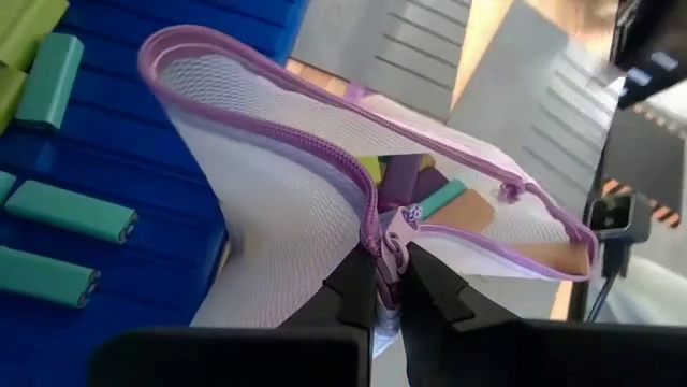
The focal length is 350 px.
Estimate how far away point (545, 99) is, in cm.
42.9
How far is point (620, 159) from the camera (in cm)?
162.0
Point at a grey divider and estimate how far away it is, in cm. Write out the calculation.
Pixel: (535, 106)
Edges: (481, 60), (603, 146)
Apparent span = √((603 − 481)² + (146 − 60)²) = 149 px
True span ≈ 19.0 cm
Depth = focal length × true span ÷ apparent span = 350 × 19.0 ÷ 149 = 44.6 cm
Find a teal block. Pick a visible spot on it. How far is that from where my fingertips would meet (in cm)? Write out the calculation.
Where the fingertips would meet: at (378, 257), depth ≈ 11.0 cm
Teal block: at (41, 109), depth ≈ 25.2 cm
Ahead = object depth − fingertip depth = 25.2 − 11.0 = 14.2 cm
Right of the fingertips ≈ -23.4 cm
Down from the fingertips ≈ -8.3 cm
Total distance = √(ahead² + right² + down²) = √(14.2² + (-23.4)² + (-8.3)²) = 28.6 cm
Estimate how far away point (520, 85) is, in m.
0.424
